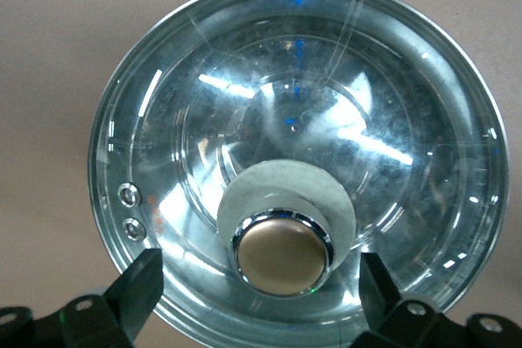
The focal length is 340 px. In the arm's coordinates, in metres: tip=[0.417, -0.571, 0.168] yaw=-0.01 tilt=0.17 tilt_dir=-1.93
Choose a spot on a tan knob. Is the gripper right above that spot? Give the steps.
Tan knob: at (282, 252)
Where the gripper would land: (282, 162)
Error right in the picture ≈ 0.012 m
Error up in the picture ≈ 0.026 m, ignoring height (the point only appears below the landing spot because of the viewpoint)
Picture right, in the arm's axes = (cos(yaw), sin(yaw)) = (cos(-0.01), sin(-0.01)) = (1.000, -0.010)
Picture up, in the arm's axes = (-sin(yaw), cos(yaw)) = (0.010, 1.000)
Move = error right · picture right + error up · picture up = 0.012 · (1.000, -0.010) + 0.026 · (0.010, 1.000) = (0.012, 0.026) m
Goal = tip + move = (0.417, -0.571) + (0.012, 0.026) = (0.429, -0.545) m
Length of the move = √(0.012² + 0.026²) = 0.029 m
Lined up (within 0.02 m)? 0.029 ≥ 0.02, so no
